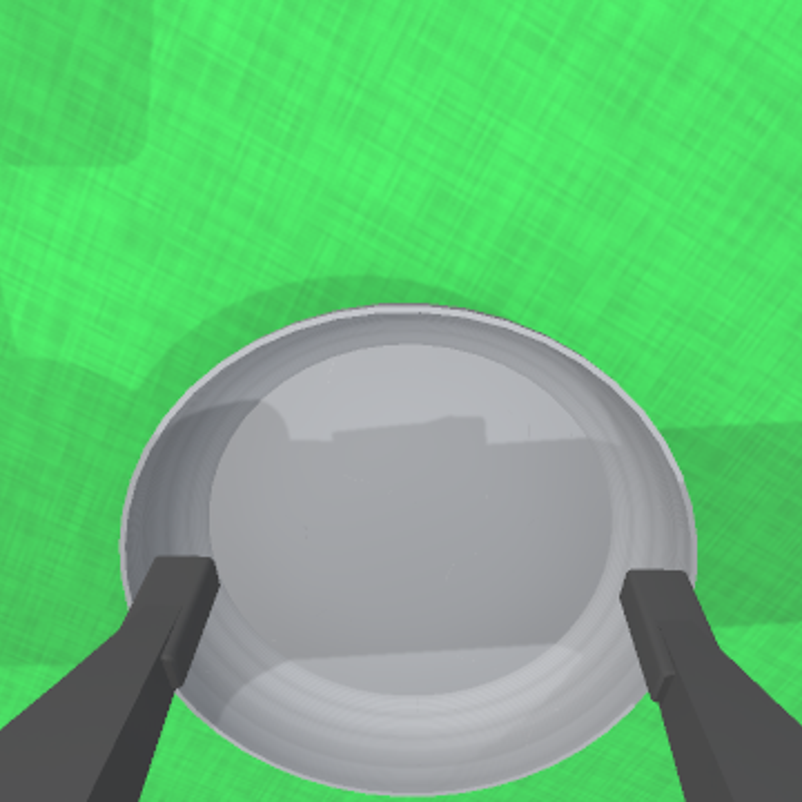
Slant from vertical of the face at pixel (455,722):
42°
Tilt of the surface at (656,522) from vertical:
32°
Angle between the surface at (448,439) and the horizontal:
0°
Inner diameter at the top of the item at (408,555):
142 millimetres
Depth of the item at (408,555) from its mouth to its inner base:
23 millimetres
